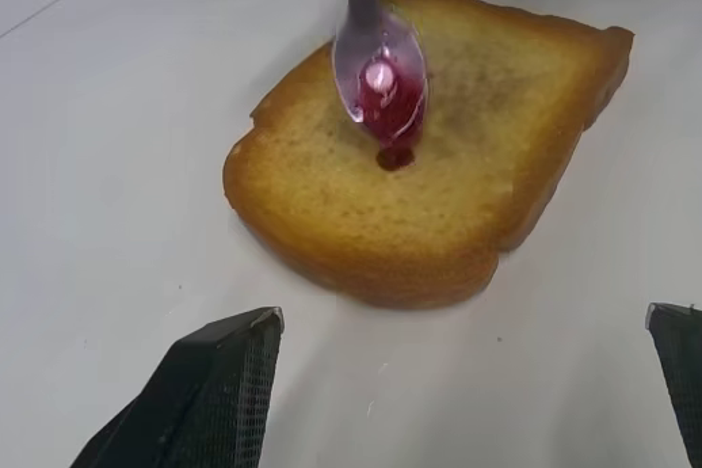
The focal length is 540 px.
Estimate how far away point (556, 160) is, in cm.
17.1
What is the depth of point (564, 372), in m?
0.147
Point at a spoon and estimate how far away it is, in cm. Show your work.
Location: (378, 63)
Endpoints: (332, 49), (420, 49)
Size in pixels = 420 - 332 = 88 px
True size ≈ 2.5 cm
Distance from the camera = focal length × true size / size in pixels = 540 × 2.5 / 88 = 15.3 cm
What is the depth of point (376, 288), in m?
0.144
